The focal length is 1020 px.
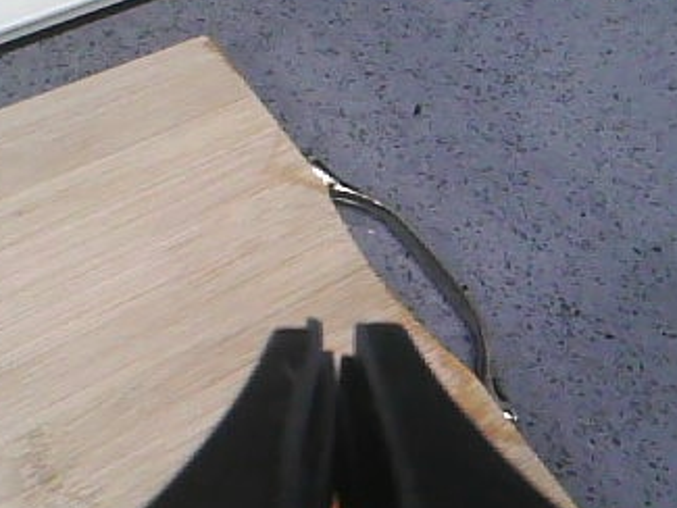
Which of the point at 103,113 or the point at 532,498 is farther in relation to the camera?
the point at 103,113

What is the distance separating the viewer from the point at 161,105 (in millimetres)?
354

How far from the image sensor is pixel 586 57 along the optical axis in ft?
1.352

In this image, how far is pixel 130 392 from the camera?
0.971ft

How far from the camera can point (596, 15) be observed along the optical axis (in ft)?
1.402

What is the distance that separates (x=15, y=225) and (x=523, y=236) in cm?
17.0

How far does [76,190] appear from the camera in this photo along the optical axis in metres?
0.331

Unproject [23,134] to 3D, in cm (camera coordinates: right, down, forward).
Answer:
(-10.6, -4.0, 34.1)

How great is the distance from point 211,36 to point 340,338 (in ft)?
0.489

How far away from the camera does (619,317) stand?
0.344m

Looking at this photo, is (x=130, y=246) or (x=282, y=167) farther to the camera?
(x=282, y=167)

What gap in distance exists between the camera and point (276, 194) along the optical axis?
13.29 inches

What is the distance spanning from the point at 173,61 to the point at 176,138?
3.6cm

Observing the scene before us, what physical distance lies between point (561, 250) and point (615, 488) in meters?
0.083

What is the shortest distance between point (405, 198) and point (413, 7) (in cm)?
10.1

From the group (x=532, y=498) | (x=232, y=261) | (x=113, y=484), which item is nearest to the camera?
(x=532, y=498)

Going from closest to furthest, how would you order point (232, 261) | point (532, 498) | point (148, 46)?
point (532, 498) → point (232, 261) → point (148, 46)

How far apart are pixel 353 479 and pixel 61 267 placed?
22.2 centimetres

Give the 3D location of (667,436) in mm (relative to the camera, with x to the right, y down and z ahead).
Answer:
(101, 55, 322)

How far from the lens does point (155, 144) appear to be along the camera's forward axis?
34.4cm

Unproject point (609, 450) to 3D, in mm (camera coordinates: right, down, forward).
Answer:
(82, 59, 318)

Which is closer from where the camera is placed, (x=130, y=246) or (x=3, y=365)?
(x=3, y=365)

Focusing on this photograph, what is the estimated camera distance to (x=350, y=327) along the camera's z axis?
313 millimetres
